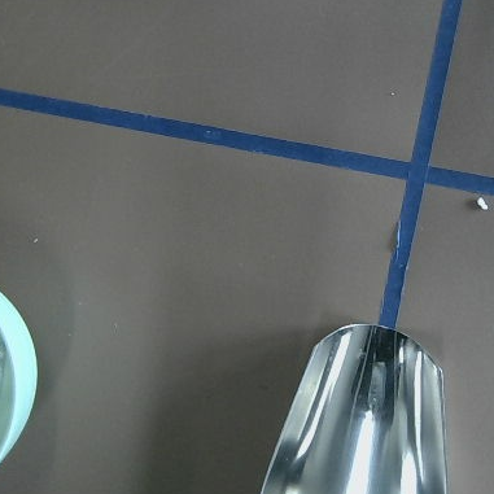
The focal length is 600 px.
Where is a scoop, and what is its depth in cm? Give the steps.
Position in the image: (383, 385)
Opposite edges: (279, 438), (444, 438)
Apparent span = 444 − 279 = 165 px
True span ≈ 9.0 cm
Distance from the camera = focal length × true span ÷ apparent span = 600 × 9.0 ÷ 165 = 32.7 cm
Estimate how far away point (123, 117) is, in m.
0.355
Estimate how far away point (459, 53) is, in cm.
33.8
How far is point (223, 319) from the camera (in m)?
0.352
